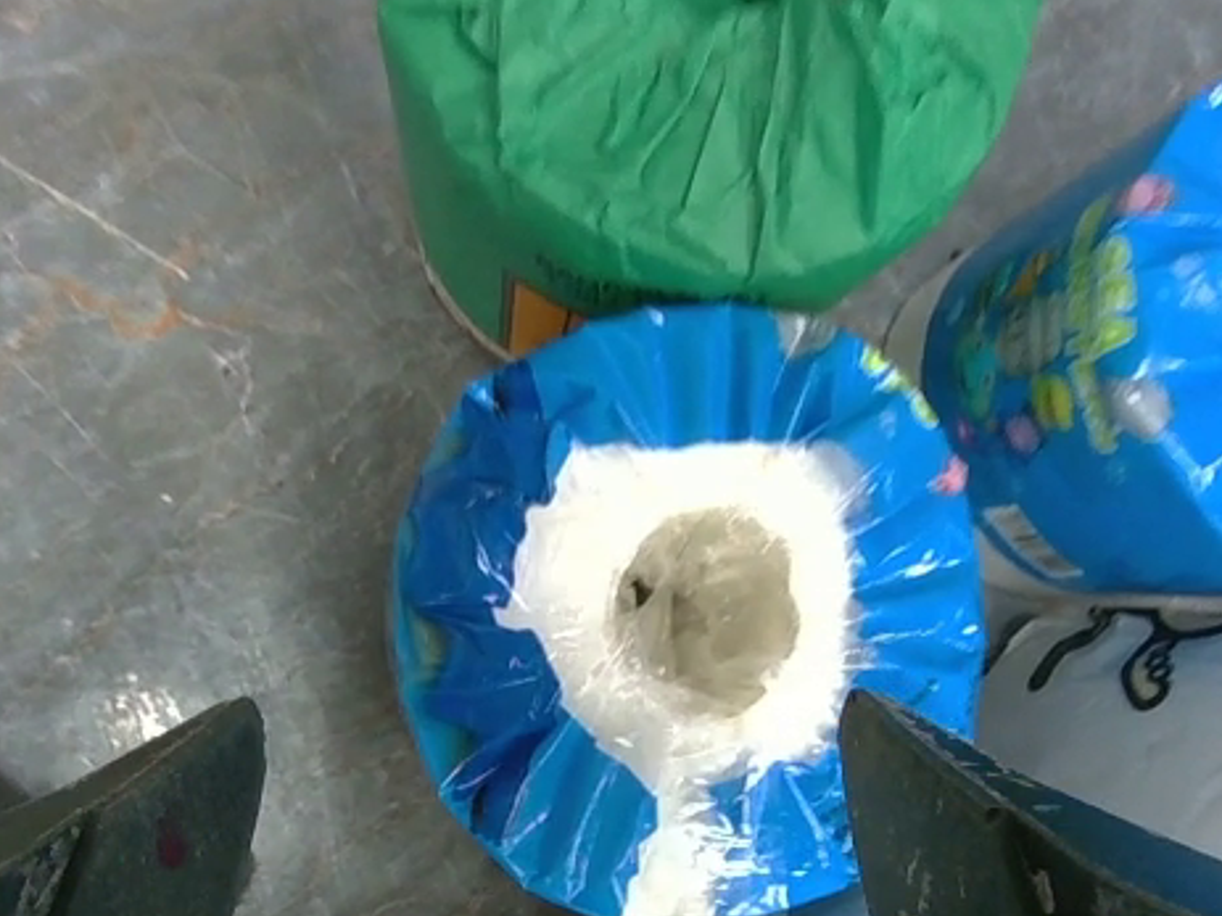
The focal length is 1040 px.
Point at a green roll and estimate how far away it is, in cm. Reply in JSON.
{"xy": [632, 130], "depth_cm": 16.1}
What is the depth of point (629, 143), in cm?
16.2
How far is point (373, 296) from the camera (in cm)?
27.2
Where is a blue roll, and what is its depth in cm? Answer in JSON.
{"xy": [684, 505], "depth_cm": 17.8}
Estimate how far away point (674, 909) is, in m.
0.173
